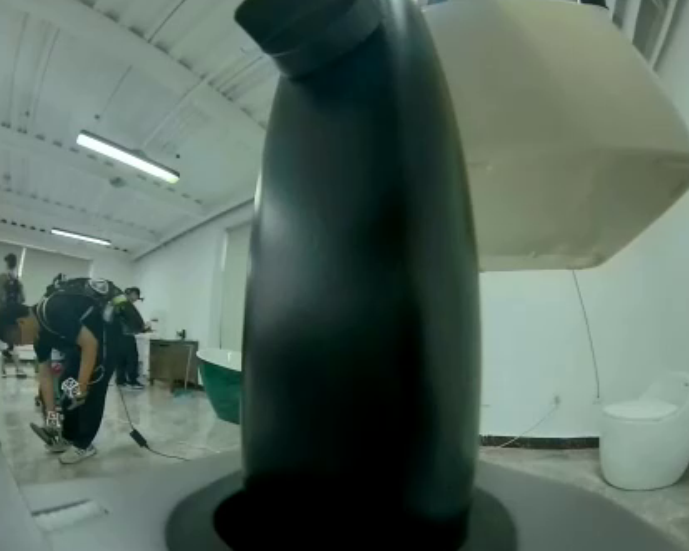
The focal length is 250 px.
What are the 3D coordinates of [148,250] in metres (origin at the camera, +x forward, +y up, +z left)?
(4.616, 0.657, 4.111)

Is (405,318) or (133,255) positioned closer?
(405,318)

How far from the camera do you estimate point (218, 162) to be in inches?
106.59

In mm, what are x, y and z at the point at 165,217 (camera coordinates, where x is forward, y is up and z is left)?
(3812, 1079, 3023)

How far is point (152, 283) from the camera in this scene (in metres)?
4.365

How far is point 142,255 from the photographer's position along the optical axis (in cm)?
491.9

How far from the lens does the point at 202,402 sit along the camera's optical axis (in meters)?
2.473

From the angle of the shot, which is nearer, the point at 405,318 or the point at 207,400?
the point at 405,318

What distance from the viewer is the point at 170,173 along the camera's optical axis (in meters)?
2.318

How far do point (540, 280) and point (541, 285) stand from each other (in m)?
0.039

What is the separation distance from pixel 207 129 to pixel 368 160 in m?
2.896

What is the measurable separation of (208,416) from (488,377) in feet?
8.111

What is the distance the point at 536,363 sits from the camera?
1405 mm

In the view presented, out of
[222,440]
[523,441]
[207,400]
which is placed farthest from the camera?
[207,400]

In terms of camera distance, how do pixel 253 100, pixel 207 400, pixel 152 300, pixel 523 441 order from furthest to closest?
1. pixel 152 300
2. pixel 207 400
3. pixel 253 100
4. pixel 523 441

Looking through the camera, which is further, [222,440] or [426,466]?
[222,440]

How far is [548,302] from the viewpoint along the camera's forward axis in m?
1.480

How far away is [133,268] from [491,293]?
6979mm

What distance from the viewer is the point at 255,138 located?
7.285 feet

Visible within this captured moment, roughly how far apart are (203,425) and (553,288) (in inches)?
117.63

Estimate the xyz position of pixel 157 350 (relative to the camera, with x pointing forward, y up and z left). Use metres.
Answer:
(3.028, -0.985, 2.709)

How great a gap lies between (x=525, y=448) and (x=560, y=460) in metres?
0.269

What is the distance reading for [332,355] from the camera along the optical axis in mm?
46
